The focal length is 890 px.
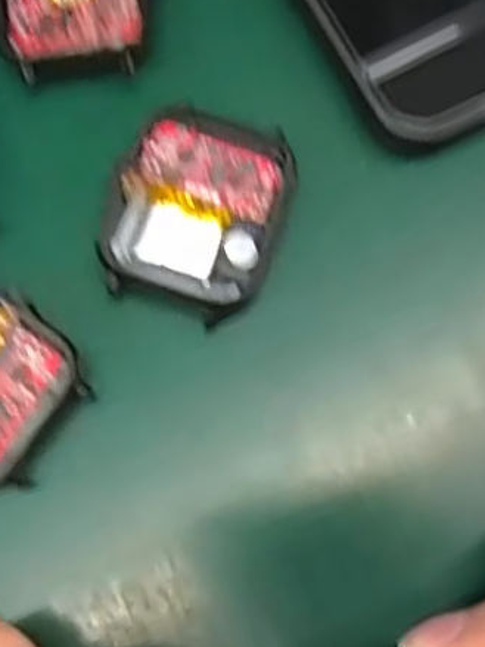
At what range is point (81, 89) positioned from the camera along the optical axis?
22.1cm

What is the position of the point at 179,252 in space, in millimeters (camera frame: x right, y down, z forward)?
(-14, -16, 201)

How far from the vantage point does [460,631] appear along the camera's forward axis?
0.494 feet

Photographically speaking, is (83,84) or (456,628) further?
(83,84)

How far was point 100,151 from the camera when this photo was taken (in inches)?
8.50

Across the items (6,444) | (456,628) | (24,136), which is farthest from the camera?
(24,136)

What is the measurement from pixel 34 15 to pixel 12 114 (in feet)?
0.081

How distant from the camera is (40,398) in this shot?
0.628 ft

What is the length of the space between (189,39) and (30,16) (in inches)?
1.51

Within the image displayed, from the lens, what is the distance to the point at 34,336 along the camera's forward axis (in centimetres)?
19.3

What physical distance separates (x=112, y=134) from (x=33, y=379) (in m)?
0.065

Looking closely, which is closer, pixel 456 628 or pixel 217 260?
pixel 456 628

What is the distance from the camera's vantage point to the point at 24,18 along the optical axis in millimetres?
217

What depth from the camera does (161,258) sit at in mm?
200

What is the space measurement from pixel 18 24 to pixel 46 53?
10 mm

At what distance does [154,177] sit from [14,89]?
0.043 meters

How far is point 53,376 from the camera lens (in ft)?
0.632

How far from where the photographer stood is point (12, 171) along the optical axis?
0.212 m

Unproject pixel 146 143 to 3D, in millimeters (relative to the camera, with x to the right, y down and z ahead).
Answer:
(-22, -41, 205)

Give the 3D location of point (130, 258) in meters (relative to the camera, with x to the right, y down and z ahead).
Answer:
(-0.025, -0.014, 0.200)

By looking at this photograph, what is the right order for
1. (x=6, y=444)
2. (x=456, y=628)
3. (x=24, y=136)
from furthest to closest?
(x=24, y=136) → (x=6, y=444) → (x=456, y=628)

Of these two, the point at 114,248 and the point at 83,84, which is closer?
the point at 114,248
